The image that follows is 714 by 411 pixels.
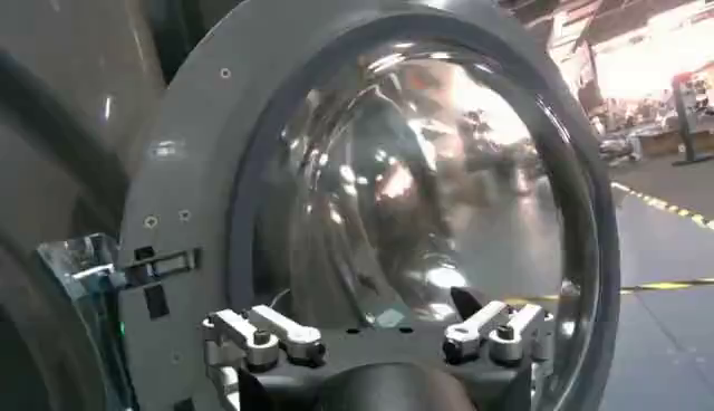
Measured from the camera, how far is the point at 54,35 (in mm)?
230

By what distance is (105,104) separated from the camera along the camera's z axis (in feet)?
0.83

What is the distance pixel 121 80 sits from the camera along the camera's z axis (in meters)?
0.26

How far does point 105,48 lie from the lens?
0.843ft

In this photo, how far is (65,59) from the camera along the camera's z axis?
234mm

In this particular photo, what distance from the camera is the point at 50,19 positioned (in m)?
0.23

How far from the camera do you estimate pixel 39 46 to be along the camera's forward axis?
0.732 ft
